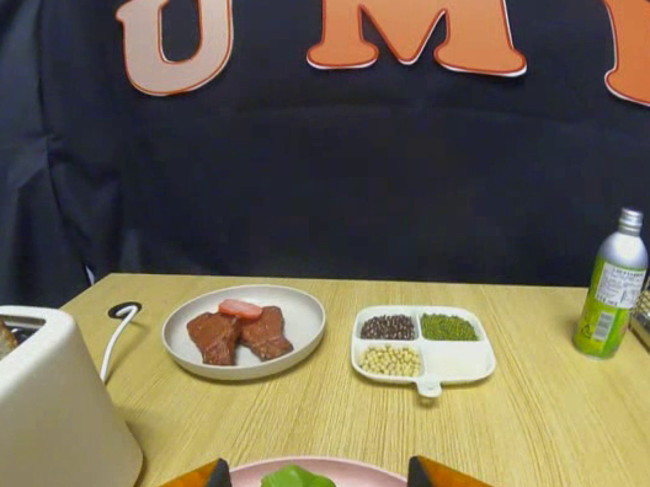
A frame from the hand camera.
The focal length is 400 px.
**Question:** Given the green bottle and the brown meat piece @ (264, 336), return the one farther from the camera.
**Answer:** the brown meat piece

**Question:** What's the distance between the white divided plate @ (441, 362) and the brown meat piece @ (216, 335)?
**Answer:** 26.8 cm

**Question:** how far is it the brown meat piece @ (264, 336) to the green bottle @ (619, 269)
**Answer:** 43.5 cm

